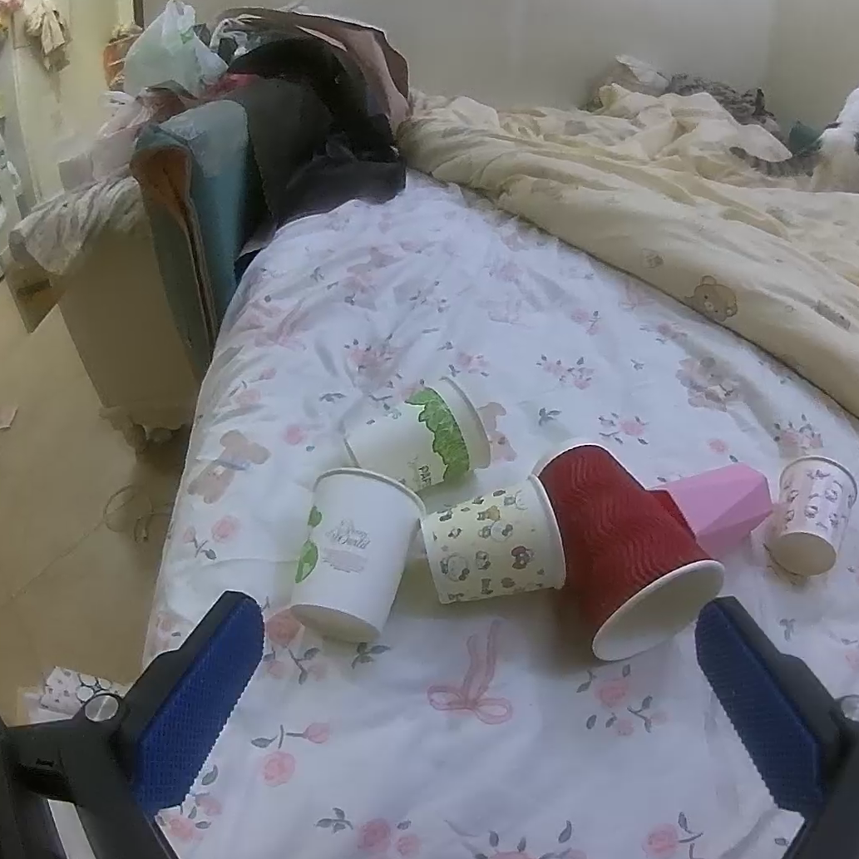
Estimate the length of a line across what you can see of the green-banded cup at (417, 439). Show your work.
Real size ≈ 5.7 cm
Edges: (400, 404), (438, 484)
Size in the image = √((438 - 400)² + (484 - 404)²) = 89 px
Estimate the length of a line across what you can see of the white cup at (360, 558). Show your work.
Real size ≈ 5.5 cm
Edges: (306, 540), (403, 572)
Size in the image = √((403 - 306)² + (572 - 540)²) = 102 px
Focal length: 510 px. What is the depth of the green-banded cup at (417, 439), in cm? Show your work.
Depth = focal length × real size / size in the image = 510 × 5.7 / 89 = 32.7 cm
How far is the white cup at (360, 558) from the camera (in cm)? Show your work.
Depth = focal length × real size / size in the image = 510 × 5.5 / 102 = 27.5 cm
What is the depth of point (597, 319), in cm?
53.7
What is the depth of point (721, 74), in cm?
121.7
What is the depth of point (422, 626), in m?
0.285
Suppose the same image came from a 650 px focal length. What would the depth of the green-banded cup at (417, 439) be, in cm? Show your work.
Depth = focal length × real size / size in the image = 650 × 5.7 / 89 = 41.6 cm
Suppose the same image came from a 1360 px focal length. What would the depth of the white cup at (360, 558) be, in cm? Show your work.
Depth = focal length × real size / size in the image = 1360 × 5.5 / 102 = 73.3 cm
